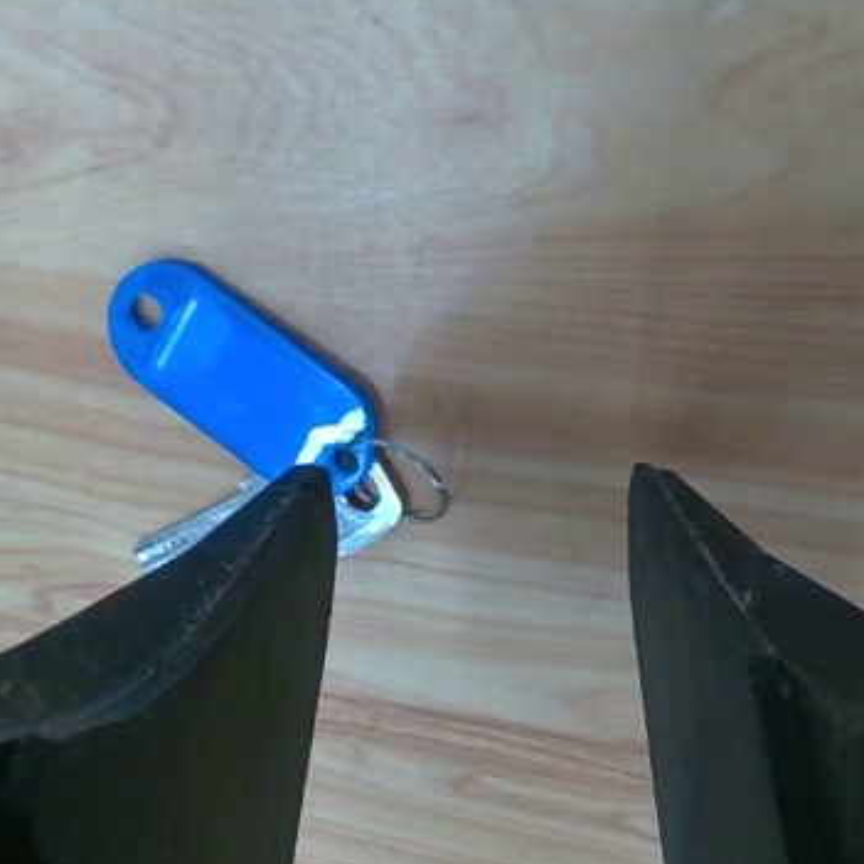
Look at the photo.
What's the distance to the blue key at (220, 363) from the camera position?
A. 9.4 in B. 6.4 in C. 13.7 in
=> B
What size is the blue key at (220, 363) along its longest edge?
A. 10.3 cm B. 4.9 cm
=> B
